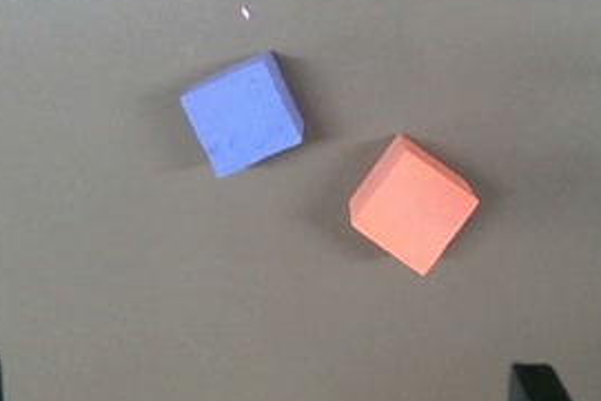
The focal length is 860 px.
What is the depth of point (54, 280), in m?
0.639
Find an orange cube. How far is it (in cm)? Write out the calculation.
Location: (415, 204)
Opposite edges: (382, 246), (441, 165)
Span in the image = √((441 - 382)² + (246 - 165)²) = 100 px
True span ≈ 6.6 cm
Distance = focal length × true span / span in the image = 860 × 6.6 / 100 = 56.8 cm
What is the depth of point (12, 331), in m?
0.645
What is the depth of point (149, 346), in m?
0.644
